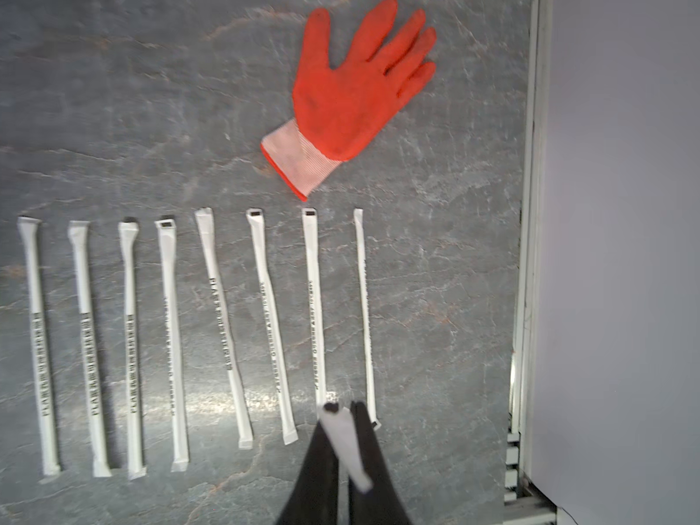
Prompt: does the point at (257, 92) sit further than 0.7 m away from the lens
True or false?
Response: false

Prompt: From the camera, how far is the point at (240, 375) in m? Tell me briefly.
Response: The point at (240, 375) lies at roughly 0.304 m from the camera.

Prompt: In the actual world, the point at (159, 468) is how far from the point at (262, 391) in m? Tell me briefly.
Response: A string stretched from the point at (159, 468) to the point at (262, 391) would measure 0.119 m.

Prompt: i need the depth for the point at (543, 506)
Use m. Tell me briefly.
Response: The estimated depth of the point at (543, 506) from the camera is 0.415 m.

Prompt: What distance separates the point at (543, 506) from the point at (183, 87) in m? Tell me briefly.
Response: The estimated distance from the point at (183, 87) to the point at (543, 506) is 0.644 m.

